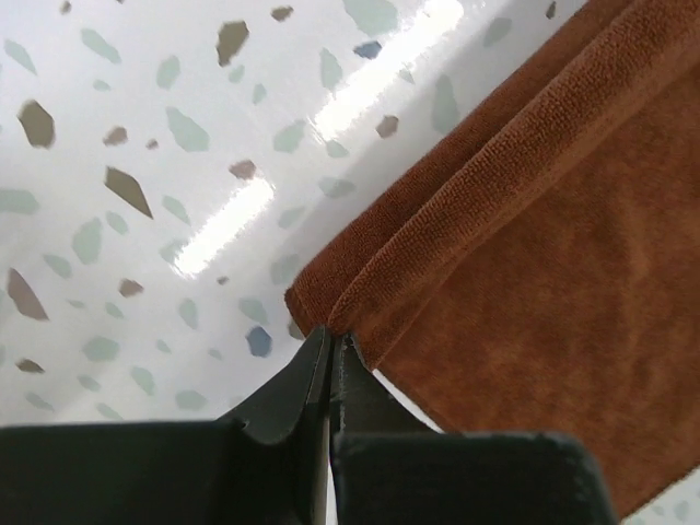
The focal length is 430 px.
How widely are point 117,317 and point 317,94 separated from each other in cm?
14.0

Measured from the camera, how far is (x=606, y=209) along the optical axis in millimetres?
188

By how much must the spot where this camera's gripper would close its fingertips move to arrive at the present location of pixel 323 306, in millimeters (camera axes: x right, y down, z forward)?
(-5, -8, 21)

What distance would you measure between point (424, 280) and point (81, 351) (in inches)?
6.80

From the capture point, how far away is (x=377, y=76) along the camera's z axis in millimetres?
180

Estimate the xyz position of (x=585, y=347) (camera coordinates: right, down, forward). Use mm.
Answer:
(111, 40, 206)

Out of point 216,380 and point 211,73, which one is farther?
point 216,380

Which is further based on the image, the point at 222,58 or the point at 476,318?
the point at 476,318

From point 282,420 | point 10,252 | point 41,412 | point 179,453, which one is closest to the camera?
point 179,453

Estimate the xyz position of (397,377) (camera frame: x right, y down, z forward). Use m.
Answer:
(0.020, 0.054, 0.206)

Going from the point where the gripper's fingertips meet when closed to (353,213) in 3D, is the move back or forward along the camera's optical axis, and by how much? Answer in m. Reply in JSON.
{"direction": "forward", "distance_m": 0.045}

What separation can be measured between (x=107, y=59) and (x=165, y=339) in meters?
0.126

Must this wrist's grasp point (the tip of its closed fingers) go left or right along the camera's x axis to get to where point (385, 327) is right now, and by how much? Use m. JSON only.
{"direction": "right", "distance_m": 0.019}

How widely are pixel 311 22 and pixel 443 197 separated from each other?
0.096 meters

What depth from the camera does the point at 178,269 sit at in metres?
0.198

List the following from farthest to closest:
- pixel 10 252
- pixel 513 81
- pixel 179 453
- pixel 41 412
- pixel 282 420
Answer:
1. pixel 41 412
2. pixel 10 252
3. pixel 513 81
4. pixel 282 420
5. pixel 179 453

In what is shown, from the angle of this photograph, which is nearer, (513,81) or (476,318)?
(513,81)

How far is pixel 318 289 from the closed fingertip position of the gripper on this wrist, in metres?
0.029

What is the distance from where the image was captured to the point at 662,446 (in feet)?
0.724

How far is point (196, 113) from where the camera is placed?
18.2 cm

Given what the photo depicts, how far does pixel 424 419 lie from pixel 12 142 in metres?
0.227

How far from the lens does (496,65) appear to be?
0.588ft

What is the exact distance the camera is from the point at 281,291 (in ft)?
0.662

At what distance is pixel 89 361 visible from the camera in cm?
20.8

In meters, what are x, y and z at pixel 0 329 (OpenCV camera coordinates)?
(-0.172, 0.031, 0.204)

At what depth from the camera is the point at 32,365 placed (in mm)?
208

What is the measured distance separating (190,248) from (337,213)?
0.070 m
